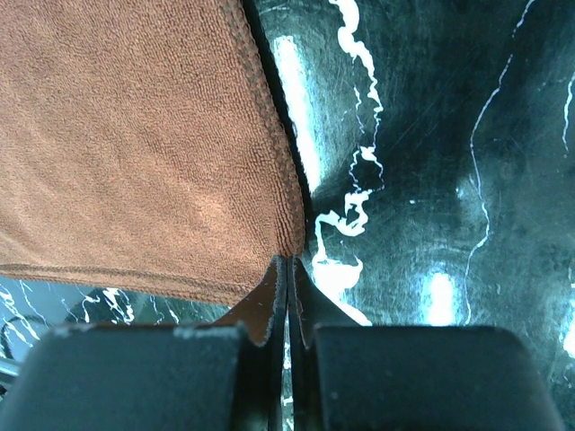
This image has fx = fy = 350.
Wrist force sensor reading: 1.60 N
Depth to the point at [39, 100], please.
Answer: Around 0.163 metres
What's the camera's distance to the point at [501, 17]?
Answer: Around 0.091 metres
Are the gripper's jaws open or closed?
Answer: Closed
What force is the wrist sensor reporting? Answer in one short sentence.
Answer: The wrist force sensor reads 1.60 N.
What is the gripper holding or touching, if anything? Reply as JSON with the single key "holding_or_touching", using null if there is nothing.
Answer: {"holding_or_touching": "corner of the brown towel"}
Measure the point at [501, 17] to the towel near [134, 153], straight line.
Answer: Around 0.147 metres
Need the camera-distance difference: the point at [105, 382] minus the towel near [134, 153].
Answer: Around -0.130 metres
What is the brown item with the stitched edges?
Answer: A towel
